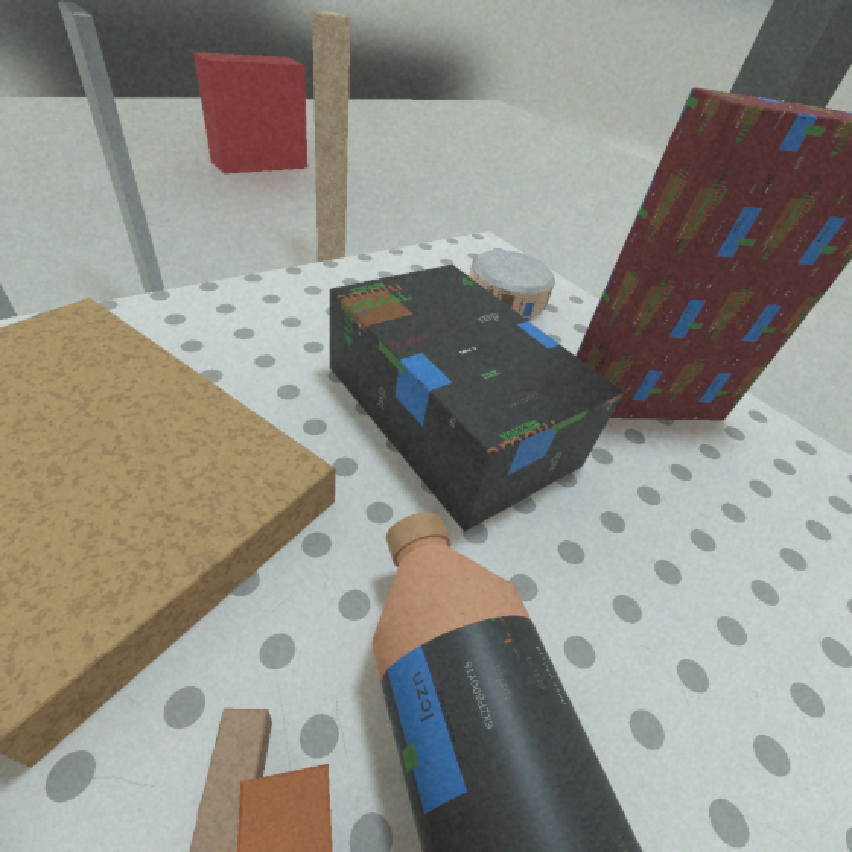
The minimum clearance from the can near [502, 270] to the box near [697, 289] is 0.102 m.
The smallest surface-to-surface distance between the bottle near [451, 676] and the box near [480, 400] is 0.027 m.
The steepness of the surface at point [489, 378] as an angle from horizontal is 0°.
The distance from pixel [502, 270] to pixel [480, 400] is 0.249 m.
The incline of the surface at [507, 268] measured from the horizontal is 0°.
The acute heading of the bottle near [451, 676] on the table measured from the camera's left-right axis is 71°.
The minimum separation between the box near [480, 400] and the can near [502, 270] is 0.069 m.
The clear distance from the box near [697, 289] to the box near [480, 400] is 0.035 m.
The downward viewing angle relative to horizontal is 44°.
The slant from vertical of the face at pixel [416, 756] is 23°.
